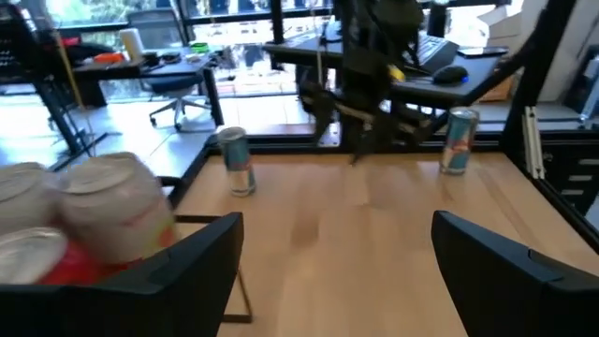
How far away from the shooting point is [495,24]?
2.949 metres

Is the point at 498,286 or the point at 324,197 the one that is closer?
the point at 498,286

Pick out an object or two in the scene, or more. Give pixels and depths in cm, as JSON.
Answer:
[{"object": "loose cans", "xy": [237, 160], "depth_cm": 57.6}]

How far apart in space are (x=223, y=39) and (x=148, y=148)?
1.488m

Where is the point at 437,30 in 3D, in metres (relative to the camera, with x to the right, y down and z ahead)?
(1.051, -1.100, 2.336)

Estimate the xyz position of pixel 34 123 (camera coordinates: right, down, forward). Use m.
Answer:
(-2.953, -0.538, 3.299)

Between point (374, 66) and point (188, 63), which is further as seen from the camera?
point (188, 63)

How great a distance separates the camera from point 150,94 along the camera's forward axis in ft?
10.699

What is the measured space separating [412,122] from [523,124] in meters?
0.422

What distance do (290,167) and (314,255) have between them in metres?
0.269

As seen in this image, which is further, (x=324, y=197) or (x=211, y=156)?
(x=211, y=156)

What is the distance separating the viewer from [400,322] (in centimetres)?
38.5

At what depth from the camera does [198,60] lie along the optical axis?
6.911 ft

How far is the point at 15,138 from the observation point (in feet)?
9.962

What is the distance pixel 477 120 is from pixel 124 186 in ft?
1.973

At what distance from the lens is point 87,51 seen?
2286mm

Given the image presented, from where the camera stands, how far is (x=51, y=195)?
0.219 m

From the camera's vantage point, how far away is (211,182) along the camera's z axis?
675 mm
